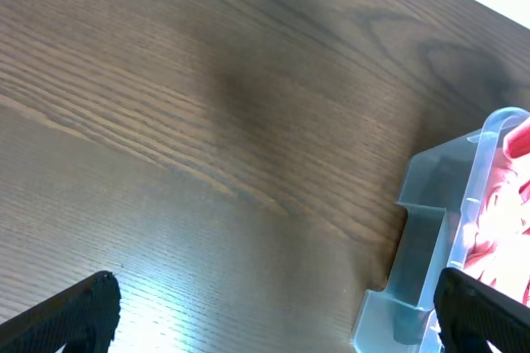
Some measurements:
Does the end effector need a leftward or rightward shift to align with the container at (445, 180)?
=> right
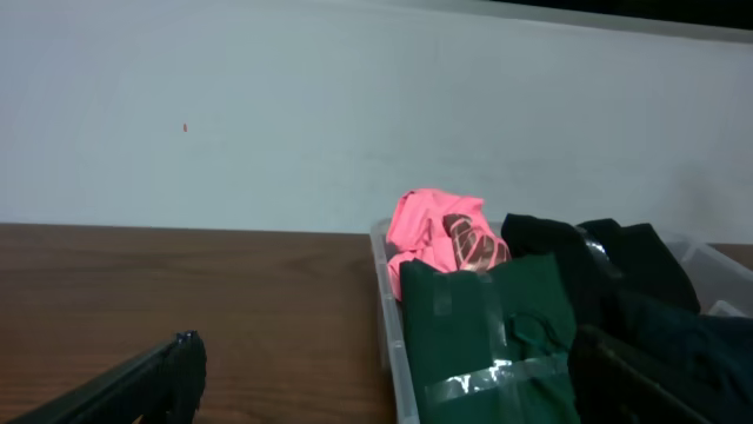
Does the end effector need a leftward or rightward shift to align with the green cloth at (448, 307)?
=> right
